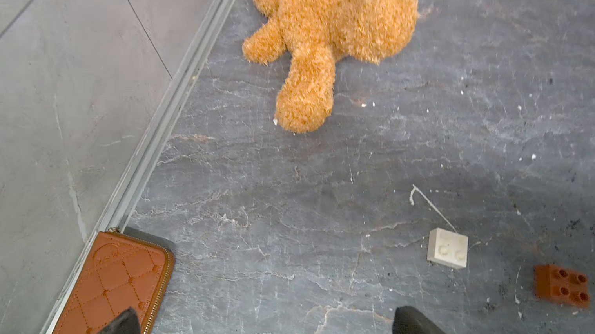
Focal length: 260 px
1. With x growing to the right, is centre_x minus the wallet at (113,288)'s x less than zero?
No.
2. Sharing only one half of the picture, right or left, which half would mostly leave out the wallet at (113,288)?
Right.
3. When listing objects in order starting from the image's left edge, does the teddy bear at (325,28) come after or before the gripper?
After.
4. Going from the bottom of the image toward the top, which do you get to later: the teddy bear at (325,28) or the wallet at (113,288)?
The teddy bear.
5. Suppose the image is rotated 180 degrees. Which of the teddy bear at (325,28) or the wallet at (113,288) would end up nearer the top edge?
The wallet.
